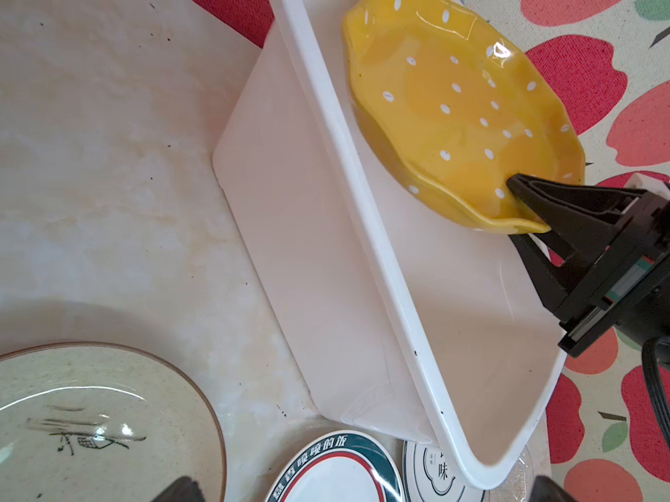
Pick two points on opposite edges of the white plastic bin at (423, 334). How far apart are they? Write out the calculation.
Physical span ≈ 30.2 cm
Edge pixels: (259, 57), (503, 479)
Span in pixels = √((503 - 259)² + (479 - 57)²) = 487 px
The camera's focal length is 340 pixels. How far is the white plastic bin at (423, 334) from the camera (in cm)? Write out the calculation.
Distance from the camera = focal length · physical span / span in pixels = 340 · 30.2 / 487 = 21.1 cm
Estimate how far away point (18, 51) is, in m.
0.237
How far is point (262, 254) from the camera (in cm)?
29.9
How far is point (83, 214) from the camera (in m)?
0.245
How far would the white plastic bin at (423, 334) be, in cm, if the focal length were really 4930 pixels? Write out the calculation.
Distance from the camera = focal length · physical span / span in pixels = 4930 · 30.2 / 487 = 305.7 cm
